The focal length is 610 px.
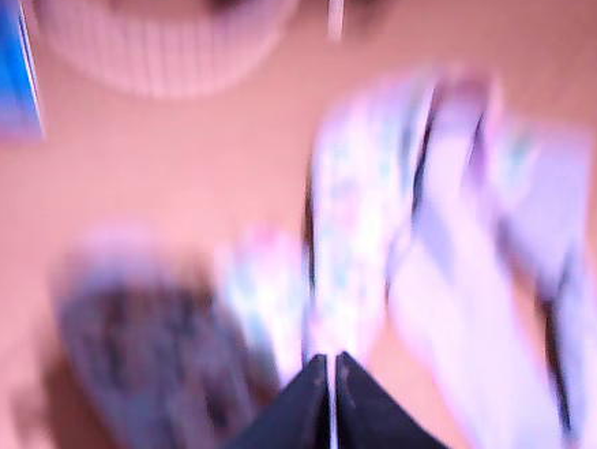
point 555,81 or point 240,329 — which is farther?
point 555,81

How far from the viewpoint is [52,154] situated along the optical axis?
1.359 feet

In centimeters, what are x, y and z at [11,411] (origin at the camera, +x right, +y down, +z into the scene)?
(-16.1, 10.5, 35.0)

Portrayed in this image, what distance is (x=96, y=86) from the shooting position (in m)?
0.439

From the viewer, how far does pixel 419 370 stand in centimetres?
39.0

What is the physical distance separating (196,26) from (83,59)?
86mm

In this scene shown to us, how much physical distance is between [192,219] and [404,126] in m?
0.171

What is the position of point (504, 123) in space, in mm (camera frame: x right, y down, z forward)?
(159, -78, 476)

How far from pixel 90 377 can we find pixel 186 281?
0.082 meters

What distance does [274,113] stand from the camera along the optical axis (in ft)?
1.478

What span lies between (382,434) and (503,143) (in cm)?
39.7

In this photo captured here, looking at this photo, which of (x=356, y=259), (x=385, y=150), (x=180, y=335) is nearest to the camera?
(x=180, y=335)

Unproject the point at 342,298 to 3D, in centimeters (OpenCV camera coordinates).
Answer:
(2.9, 4.8, 39.8)

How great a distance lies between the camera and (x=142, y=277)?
38.4 centimetres

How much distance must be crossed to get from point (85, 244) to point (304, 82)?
0.646 feet

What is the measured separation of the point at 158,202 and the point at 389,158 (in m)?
0.165

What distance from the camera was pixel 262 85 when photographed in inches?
18.04

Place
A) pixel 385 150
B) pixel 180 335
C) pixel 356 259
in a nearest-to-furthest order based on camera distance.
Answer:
pixel 180 335 → pixel 356 259 → pixel 385 150

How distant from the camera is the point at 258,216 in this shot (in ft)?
1.369

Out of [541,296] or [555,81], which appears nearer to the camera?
[541,296]

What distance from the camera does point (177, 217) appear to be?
409 mm

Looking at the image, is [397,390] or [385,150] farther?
[385,150]

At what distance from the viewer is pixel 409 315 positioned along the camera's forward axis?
401mm
